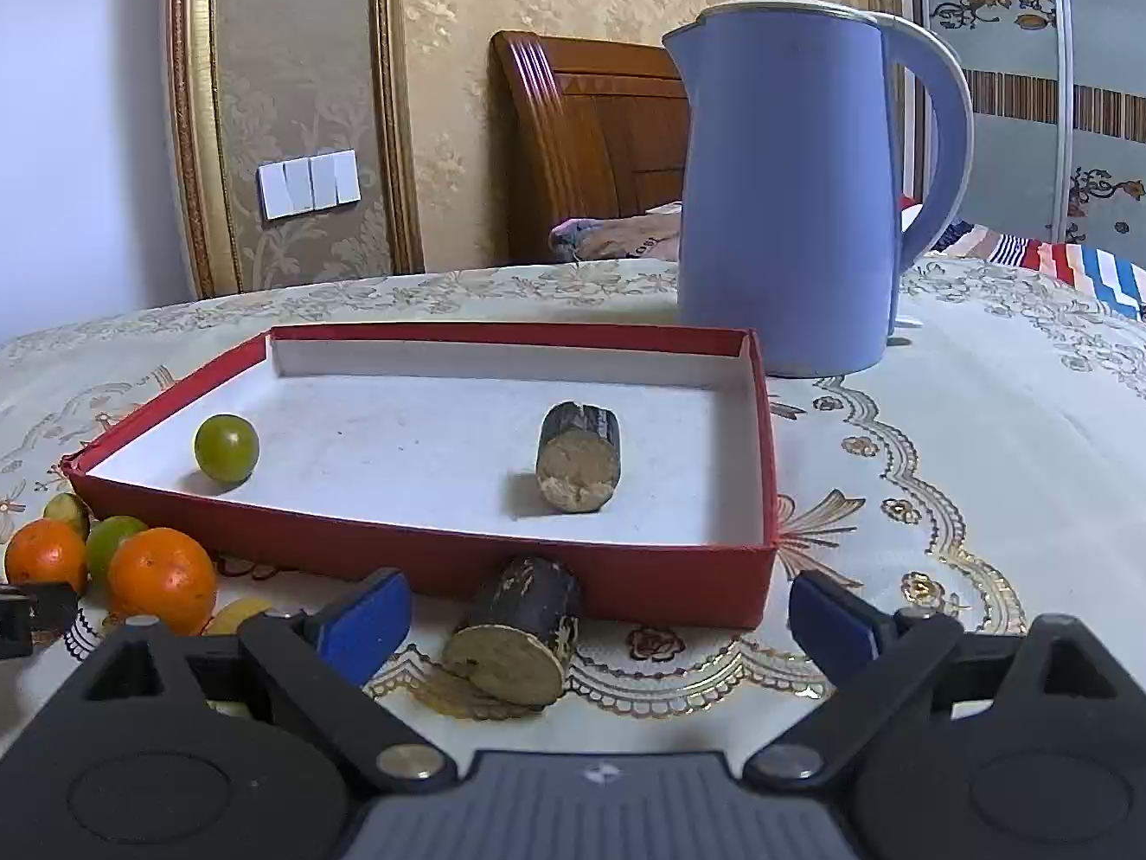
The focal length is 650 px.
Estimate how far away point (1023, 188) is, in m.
2.667
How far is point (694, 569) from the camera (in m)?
0.187
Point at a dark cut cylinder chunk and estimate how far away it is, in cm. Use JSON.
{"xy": [581, 451], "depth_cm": 24.9}
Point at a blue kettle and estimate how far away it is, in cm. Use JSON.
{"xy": [792, 244], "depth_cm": 35.9}
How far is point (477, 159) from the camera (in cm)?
118.7
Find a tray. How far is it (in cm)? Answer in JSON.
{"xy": [399, 435], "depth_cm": 32.4}
